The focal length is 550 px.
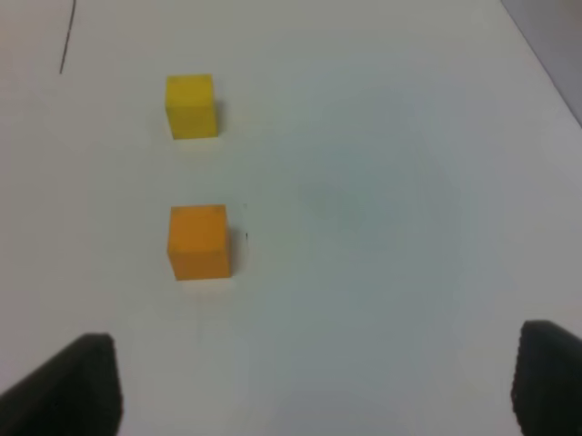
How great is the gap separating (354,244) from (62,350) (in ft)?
0.731

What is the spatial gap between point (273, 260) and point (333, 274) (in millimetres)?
47

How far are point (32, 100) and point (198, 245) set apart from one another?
277 mm

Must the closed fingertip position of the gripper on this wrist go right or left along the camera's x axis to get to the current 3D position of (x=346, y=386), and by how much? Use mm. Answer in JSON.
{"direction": "right", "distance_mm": 33}

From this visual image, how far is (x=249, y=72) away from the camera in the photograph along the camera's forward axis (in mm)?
571

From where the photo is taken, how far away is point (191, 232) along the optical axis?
1.274ft

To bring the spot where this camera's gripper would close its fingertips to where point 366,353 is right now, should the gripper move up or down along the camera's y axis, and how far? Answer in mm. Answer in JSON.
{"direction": "down", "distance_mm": 62}

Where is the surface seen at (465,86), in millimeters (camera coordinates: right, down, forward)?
(173, -133, 560)

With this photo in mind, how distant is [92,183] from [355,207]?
22.3 centimetres

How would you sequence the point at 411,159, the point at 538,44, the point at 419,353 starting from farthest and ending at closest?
1. the point at 538,44
2. the point at 411,159
3. the point at 419,353

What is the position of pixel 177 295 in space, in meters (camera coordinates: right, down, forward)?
(-0.084, 0.056, 0.405)

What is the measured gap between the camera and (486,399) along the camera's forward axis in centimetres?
36.0

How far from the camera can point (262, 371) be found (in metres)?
0.370

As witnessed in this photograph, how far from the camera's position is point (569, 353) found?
3.90 inches

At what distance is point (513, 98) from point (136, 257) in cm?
38.6

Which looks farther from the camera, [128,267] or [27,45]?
[27,45]

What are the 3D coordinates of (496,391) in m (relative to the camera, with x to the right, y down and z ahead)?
(0.132, 0.112, 0.363)

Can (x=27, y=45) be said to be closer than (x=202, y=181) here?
No

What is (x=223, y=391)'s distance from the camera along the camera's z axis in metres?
0.361

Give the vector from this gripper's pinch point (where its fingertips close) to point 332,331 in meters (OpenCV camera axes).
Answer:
(0.025, 0.050, 0.268)

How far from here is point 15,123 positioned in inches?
20.39

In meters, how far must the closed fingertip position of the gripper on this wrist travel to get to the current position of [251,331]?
0.274

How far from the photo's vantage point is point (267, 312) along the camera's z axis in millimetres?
397

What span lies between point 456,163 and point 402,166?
0.160ft

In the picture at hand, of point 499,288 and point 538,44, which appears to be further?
point 538,44

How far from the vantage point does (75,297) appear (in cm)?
40.3

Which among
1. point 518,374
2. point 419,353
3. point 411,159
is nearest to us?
point 518,374
